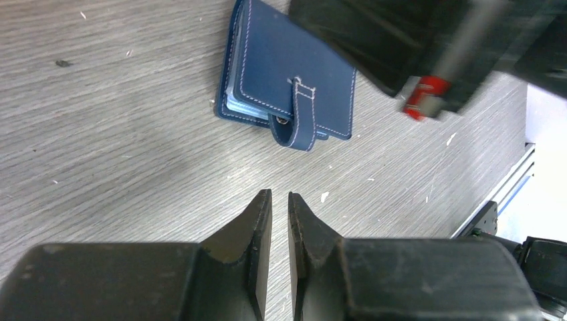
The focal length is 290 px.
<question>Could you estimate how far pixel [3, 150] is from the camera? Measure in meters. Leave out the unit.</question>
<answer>0.134</answer>
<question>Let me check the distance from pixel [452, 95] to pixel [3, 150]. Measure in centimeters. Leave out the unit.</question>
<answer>19.6</answer>
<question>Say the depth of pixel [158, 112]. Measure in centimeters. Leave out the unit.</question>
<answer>17.0</answer>
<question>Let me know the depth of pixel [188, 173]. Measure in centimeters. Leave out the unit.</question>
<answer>18.6</answer>
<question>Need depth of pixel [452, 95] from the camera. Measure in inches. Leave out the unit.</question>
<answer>4.1</answer>
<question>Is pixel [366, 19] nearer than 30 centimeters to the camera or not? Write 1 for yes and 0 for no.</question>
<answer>1</answer>
